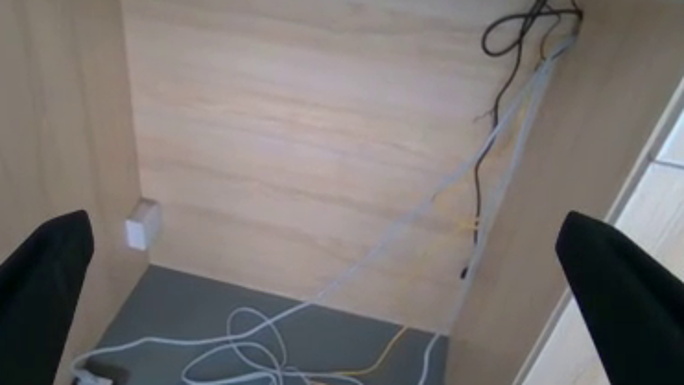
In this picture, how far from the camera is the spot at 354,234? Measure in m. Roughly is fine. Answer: 1.27 m
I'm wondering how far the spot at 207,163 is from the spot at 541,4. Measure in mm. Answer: 656 mm
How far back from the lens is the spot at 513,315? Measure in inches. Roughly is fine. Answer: 33 in
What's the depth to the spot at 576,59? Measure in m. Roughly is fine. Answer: 0.88 m
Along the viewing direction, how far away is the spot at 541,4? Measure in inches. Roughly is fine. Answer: 37 in
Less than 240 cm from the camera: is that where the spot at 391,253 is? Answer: yes
